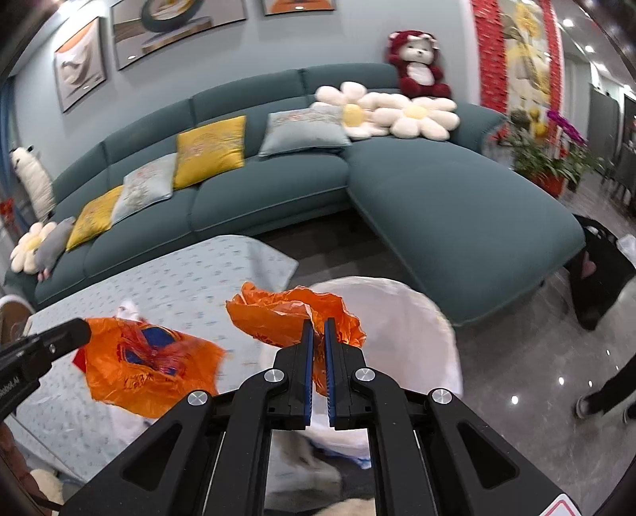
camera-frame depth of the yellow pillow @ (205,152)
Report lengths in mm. 1053
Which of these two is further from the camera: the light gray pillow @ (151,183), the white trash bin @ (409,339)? light gray pillow
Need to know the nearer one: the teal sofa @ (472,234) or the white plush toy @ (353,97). teal sofa
